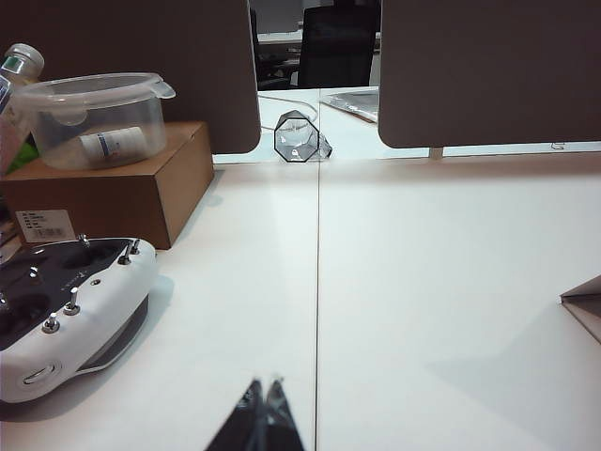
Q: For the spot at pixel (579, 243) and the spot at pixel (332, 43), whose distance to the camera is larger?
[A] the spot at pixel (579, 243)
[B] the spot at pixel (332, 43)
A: [B] the spot at pixel (332, 43)
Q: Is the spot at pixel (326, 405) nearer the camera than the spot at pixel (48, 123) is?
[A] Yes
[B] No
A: [A] Yes
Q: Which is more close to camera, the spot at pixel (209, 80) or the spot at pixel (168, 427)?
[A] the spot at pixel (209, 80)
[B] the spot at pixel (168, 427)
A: [B] the spot at pixel (168, 427)
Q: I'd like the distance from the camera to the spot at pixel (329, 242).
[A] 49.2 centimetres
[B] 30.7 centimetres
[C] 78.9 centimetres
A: [A] 49.2 centimetres
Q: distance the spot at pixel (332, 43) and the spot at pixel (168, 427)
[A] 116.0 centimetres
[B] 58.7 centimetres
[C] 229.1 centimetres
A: [C] 229.1 centimetres
